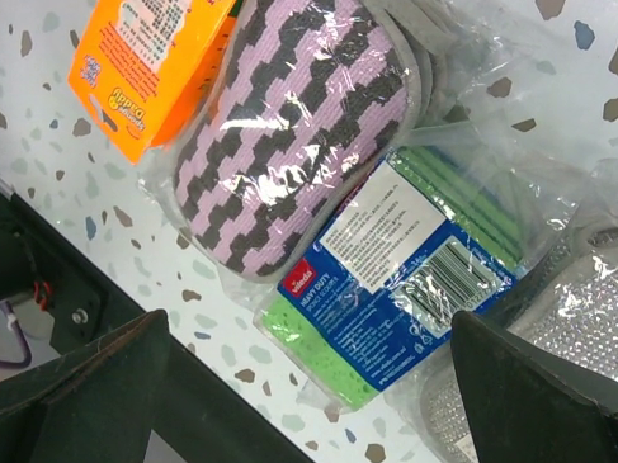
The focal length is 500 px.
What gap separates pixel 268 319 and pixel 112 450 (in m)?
0.158

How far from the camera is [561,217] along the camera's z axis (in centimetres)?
22.8

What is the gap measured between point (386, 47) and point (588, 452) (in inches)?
6.59

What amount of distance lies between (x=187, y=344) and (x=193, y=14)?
0.251 meters

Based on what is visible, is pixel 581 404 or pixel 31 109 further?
pixel 31 109

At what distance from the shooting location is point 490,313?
0.218 meters

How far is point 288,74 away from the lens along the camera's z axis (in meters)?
0.219

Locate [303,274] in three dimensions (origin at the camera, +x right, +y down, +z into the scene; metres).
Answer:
(-0.002, 0.021, 0.240)

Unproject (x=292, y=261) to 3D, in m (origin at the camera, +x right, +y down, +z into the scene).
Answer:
(-0.008, 0.015, 0.246)

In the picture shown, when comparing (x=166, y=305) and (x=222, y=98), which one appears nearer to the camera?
(x=222, y=98)

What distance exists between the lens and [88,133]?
37.7 centimetres

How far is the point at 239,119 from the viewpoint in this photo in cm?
23.9

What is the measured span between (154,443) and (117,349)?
401mm

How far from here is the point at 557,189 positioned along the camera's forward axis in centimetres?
23.0

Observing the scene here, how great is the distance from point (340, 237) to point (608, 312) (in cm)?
11.0

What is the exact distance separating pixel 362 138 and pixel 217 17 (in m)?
0.091

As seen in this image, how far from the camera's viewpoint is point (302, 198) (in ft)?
0.768

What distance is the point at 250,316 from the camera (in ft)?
1.158

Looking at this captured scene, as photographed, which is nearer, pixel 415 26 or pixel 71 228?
pixel 415 26

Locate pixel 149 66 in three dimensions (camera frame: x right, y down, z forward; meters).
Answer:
(-0.083, -0.085, 0.264)

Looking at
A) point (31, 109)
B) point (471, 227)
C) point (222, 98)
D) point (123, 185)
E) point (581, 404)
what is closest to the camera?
point (581, 404)

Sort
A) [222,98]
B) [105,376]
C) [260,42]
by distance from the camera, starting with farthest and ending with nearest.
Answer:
[222,98], [260,42], [105,376]

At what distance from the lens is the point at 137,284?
0.404 metres
